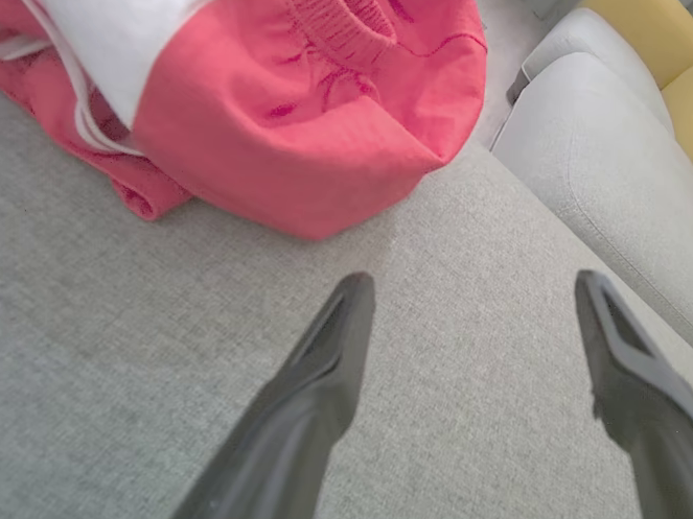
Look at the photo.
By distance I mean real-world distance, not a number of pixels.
Prompt: distance from point (410, 234) to point (210, 156)? Tell me briefly.
Response: Looks like 130 millimetres.

Prompt: In terms of distance from the camera, by what margin does point (410, 234) exceed point (241, 97)? Tell me briefly.
Response: Depth difference is 112 millimetres.

Prompt: Can you tell how far point (188, 70) is from the camera? Tell me briefly.
Response: It's about 144 millimetres away.

Prompt: Point (188, 70) to point (188, 377), how far? Tell me briefly.
Response: 90 millimetres or so.

